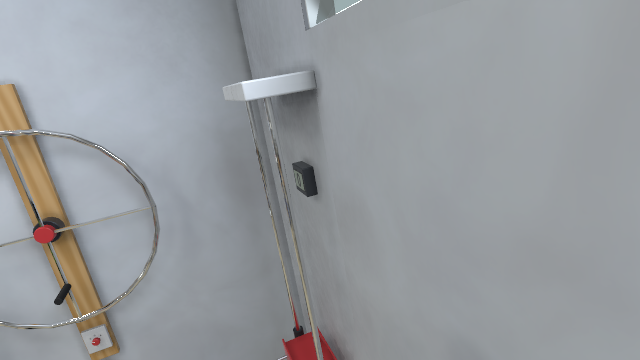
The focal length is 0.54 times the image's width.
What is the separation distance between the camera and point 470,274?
1.827 ft

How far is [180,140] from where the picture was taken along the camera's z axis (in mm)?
1674

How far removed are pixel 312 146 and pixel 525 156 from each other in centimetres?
77.2

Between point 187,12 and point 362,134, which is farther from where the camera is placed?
point 187,12

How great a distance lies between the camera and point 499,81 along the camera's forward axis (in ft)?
1.366

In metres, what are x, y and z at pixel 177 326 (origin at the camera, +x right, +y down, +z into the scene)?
(-0.747, 0.768, 1.858)

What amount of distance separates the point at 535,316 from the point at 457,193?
0.188m

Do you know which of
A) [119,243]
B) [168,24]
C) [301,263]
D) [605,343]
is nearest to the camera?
[605,343]

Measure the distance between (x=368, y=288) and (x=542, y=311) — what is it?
58.1 centimetres

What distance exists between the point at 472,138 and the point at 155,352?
1975mm

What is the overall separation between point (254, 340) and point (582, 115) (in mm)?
2063

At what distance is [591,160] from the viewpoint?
1.122 feet

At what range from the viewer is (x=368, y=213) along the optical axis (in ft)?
2.821

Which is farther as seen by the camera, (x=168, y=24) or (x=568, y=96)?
(x=168, y=24)

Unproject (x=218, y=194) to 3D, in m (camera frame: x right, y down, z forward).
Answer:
(-0.513, 0.073, 1.791)

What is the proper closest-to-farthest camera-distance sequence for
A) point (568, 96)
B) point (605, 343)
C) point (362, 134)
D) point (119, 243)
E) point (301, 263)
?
point (568, 96), point (605, 343), point (362, 134), point (301, 263), point (119, 243)

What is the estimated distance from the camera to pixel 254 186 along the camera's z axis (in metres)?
1.849

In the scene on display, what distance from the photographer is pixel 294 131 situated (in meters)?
1.281

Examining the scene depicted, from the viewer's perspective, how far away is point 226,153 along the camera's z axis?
1763 mm

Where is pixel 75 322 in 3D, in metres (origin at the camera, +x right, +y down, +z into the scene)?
(-1.077, 0.628, 1.562)

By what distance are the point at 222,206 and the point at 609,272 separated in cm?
165.7

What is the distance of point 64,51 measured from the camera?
4.742 ft

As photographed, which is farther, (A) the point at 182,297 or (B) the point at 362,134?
(A) the point at 182,297
